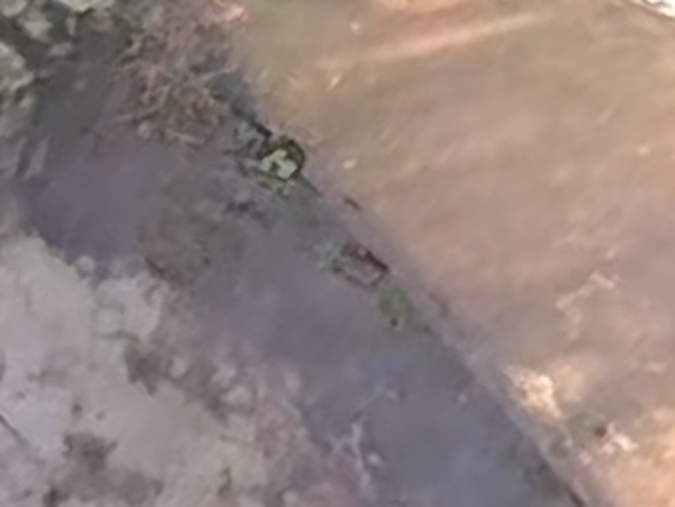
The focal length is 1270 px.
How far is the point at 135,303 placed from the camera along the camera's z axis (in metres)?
1.15

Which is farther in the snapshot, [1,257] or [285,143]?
[285,143]

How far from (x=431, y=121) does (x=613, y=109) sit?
0.20 meters

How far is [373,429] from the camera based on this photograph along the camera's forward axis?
3.545 feet

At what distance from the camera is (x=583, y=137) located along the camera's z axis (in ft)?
4.46

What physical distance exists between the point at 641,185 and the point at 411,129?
0.23 meters

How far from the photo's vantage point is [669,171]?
134.3 centimetres

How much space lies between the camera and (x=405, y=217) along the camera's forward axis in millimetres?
1248

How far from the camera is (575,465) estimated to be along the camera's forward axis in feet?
3.55

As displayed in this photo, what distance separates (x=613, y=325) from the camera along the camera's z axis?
1191mm

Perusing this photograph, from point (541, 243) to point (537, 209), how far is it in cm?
4.5

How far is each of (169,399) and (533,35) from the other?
66.6cm

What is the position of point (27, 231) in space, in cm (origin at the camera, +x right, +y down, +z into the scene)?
(-29.7, -2.1, 118.7)

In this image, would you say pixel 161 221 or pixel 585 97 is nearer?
pixel 161 221

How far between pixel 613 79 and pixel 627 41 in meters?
0.08

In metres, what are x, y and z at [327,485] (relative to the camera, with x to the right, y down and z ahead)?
(-0.010, 0.188, 1.042)

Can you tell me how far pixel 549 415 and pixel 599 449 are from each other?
48 mm

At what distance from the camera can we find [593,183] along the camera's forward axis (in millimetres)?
1308

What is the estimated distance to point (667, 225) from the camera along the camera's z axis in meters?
1.29

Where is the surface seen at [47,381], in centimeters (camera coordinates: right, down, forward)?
(-25.1, 11.1, 107.9)
